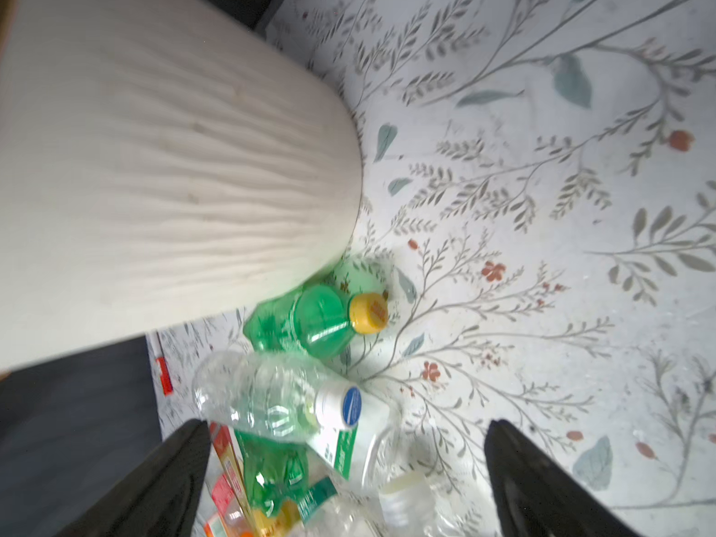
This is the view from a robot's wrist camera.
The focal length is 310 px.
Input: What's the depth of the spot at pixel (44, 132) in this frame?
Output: 0.108 meters
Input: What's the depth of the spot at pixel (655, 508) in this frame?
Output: 0.173 meters
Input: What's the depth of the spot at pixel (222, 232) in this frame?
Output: 0.181 meters
